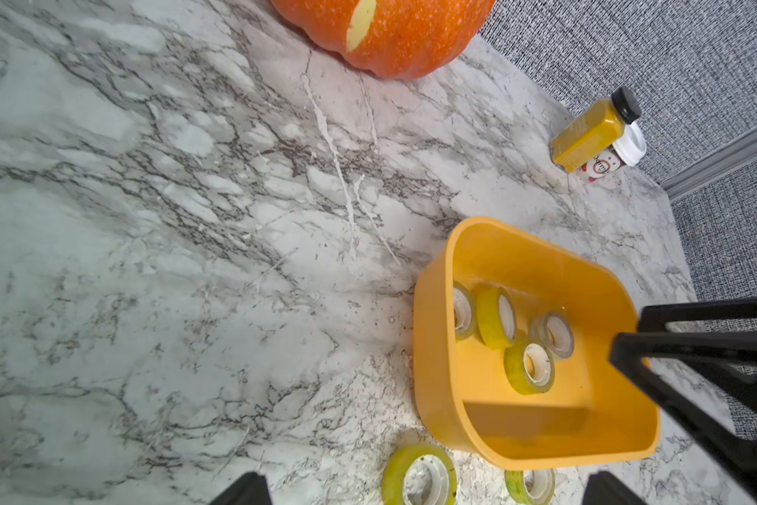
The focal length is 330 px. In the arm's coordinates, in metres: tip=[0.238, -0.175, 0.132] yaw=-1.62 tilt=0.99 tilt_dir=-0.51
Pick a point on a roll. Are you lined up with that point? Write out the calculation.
Roll: pixel (418, 488)
Going straight down, the gripper lands at: (300, 464)
Offset right in the picture ≈ 0.078 m
Offset up in the picture ≈ -0.015 m
Picture right, in the arm's axes = (cos(yaw), sin(yaw)) = (cos(-1.62), sin(-1.62)) = (-0.049, -0.999)
Picture up, in the arm's axes = (-sin(yaw), cos(yaw)) = (0.999, -0.049)
Move = offset right · picture right + offset up · picture up = 0.078 · (-0.049, -0.999) + (-0.015) · (0.999, -0.049) = (-0.019, -0.077) m
Goal = tip + move = (0.238, -0.175) + (-0.019, -0.077) = (0.219, -0.252) m
Length of the move = √((-0.019)² + (-0.077)²) = 0.079 m
Lined up (within 0.02 m)? 0.079 ≥ 0.02, so no
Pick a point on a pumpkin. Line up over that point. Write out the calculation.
Pumpkin: pixel (395, 35)
Going straight down, the gripper lands at: (300, 464)
Offset right in the picture ≈ 0.016 m
Offset up in the picture ≈ 0.270 m
Picture right, in the arm's axes = (cos(yaw), sin(yaw)) = (cos(-1.62), sin(-1.62)) = (-0.049, -0.999)
Picture up, in the arm's axes = (-sin(yaw), cos(yaw)) = (0.999, -0.049)
Move = offset right · picture right + offset up · picture up = 0.016 · (-0.049, -0.999) + 0.270 · (0.999, -0.049) = (0.269, -0.029) m
Goal = tip + move = (0.238, -0.175) + (0.269, -0.029) = (0.507, -0.204) m
Length of the move = √(0.269² + (-0.029)²) = 0.271 m
Lined up already (within 0.02 m)? 0.271 ≥ 0.02, so no
